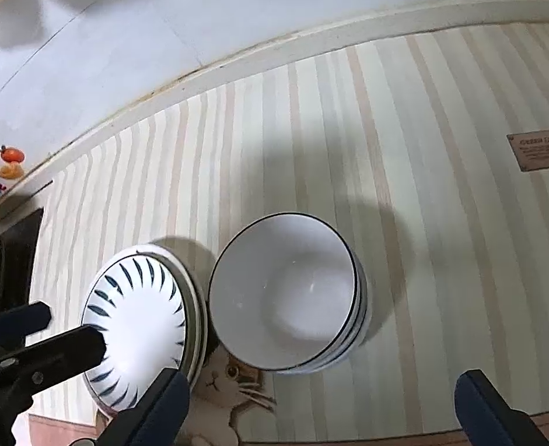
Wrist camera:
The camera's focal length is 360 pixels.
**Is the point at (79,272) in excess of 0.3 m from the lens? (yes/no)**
Yes

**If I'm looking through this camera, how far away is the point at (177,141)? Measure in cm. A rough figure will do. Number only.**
52

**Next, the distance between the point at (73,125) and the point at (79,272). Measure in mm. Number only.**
267

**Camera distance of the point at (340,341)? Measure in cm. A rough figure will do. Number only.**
25

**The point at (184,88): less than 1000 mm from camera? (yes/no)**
Yes

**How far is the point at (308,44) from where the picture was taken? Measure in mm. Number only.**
457

